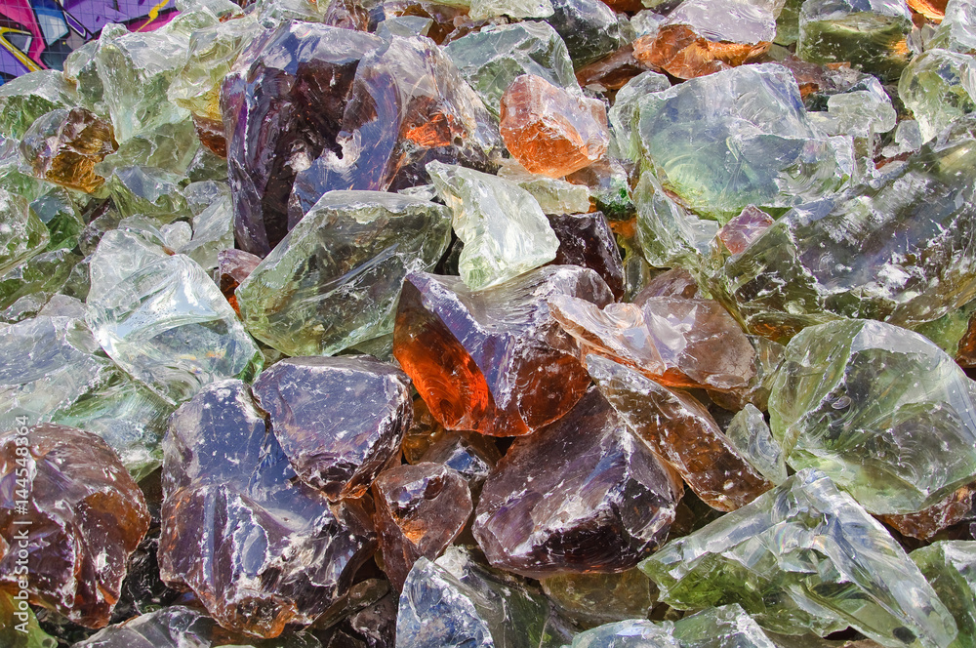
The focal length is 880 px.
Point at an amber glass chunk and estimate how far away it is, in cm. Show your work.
Location: (493, 347)
Endpoints: (393, 353), (573, 345)
Size in the image = √((573 − 393)² + (353 − 345)²) = 180 px
Actual size ≈ 15.5 cm
Distance = focal length × actual size / size in the image = 880 × 15.5 / 180 = 75.8 cm
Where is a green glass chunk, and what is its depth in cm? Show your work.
Location: (737, 141)
Endpoints: (637, 122), (842, 163)
Size in the image = √((842 − 637)² + (163 − 122)²) = 209 px
Actual size ≈ 21.5 cm
Distance = focal length × actual size / size in the image = 880 × 21.5 / 209 = 90.5 cm
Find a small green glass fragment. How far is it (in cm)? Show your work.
Location: (341, 270)
Endpoints: (253, 332), (443, 206)
Size in the image = √((443 − 253)² + (332 − 206)²) = 228 px
Actual size ≈ 21.2 cm
Distance = focal length × actual size / size in the image = 880 × 21.2 / 228 = 81.8 cm
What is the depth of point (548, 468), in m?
0.734
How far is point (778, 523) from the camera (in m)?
0.662
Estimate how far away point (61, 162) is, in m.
1.113
